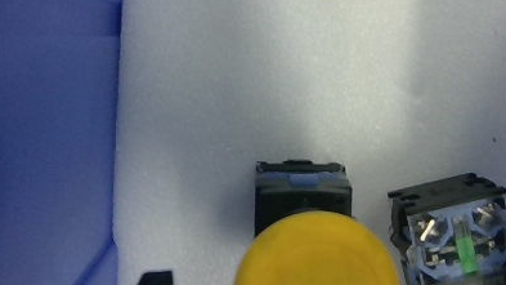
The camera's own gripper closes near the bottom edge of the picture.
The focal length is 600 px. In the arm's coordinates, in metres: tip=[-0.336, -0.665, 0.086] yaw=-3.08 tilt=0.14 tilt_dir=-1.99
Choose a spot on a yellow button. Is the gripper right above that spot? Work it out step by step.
Yellow button: pixel (317, 280)
Going straight down, the gripper lands at: (340, 284)
Offset right in the image ≈ -0.008 m
Offset up in the image ≈ 0.011 m
Image right, in the arm's axes = (cos(yaw), sin(yaw)) = (cos(-3.08), sin(-3.08)) = (-0.998, -0.062)
Image up, in the arm's axes = (-sin(yaw), cos(yaw)) = (0.062, -0.998)
Move = offset right * image right + offset up * image up = -0.008 * (-0.998, -0.062) + 0.011 * (0.062, -0.998) = (0.009, -0.010) m
Goal = tip + move = (-0.336, -0.665) + (0.009, -0.010) = (-0.327, -0.675) m
Distance to move = sqrt(0.009^2 + (-0.010)^2) = 0.013 m
Lined up (within 0.02 m)? 0.013 < 0.02, so yes
